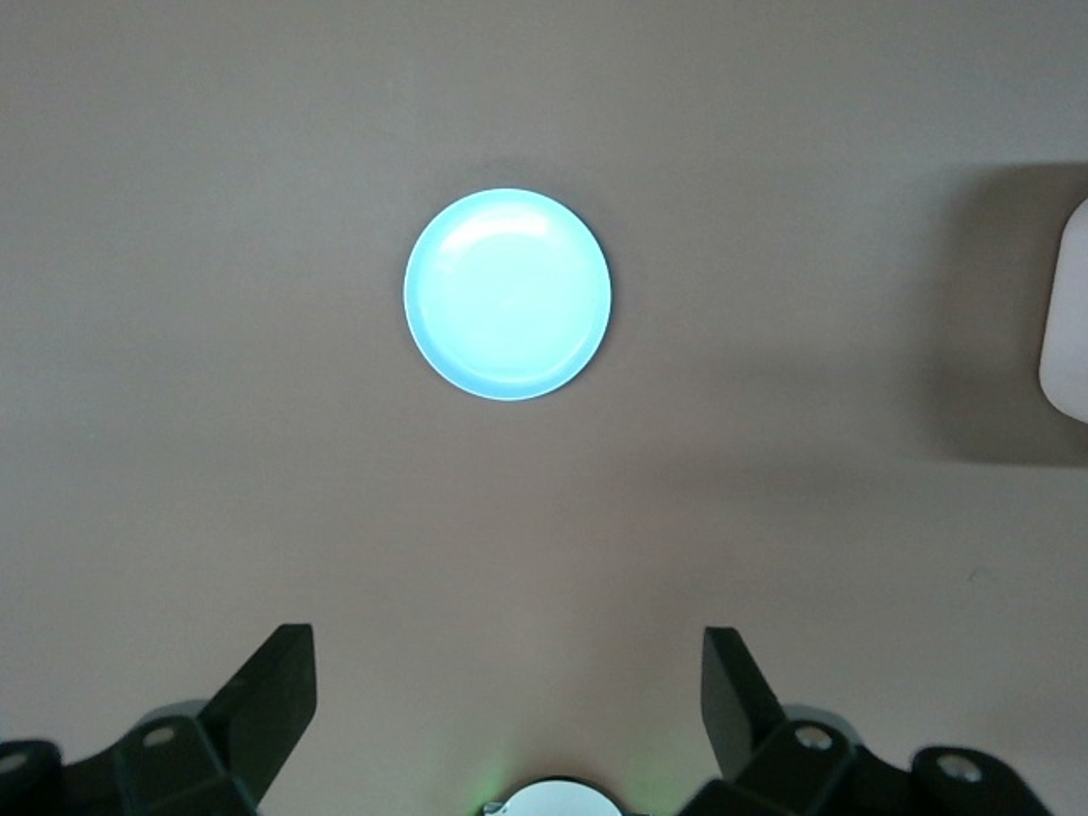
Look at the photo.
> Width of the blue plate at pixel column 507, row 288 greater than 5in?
yes
